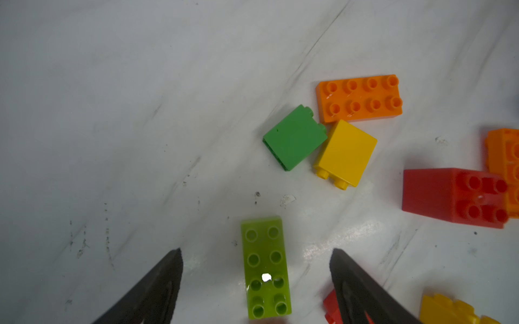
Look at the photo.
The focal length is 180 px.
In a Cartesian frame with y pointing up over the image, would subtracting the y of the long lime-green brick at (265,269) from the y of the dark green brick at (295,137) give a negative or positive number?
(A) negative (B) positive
B
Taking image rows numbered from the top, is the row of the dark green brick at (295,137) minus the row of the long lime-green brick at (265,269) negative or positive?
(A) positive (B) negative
B
